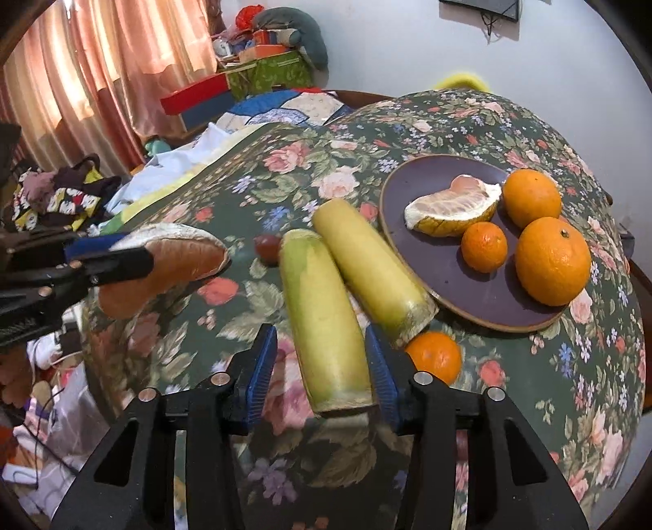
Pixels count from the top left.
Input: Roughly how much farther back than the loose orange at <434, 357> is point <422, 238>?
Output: 2.7 inches
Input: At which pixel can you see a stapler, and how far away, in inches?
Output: can't see any stapler
